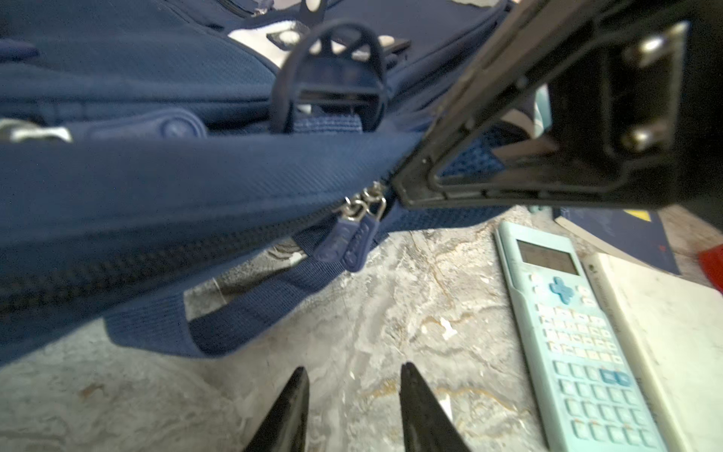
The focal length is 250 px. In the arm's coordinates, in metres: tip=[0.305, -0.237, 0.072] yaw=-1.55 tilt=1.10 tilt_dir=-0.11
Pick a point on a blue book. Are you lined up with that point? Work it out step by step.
Blue book: at (626, 232)
Going straight down, the gripper lands at: (325, 395)
Gap right in the picture ≈ 0.339 m
Gap up in the picture ≈ 0.153 m
Picture right, in the arm's axes = (cos(yaw), sin(yaw)) = (cos(-1.55), sin(-1.55)) = (0.021, -1.000)
Picture up, in the arm's axes = (-sin(yaw), cos(yaw)) = (1.000, 0.021)
Move = gap right * picture right + gap up * picture up = 0.339 * (0.021, -1.000) + 0.153 * (1.000, 0.021) = (0.160, -0.336) m
Goal = tip + move = (0.305, -0.237) + (0.160, -0.336) = (0.465, -0.573) m
Length of the move = sqrt(0.160^2 + (-0.336)^2) = 0.372 m
Lined up (within 0.02 m)? 0.372 >= 0.02, so no
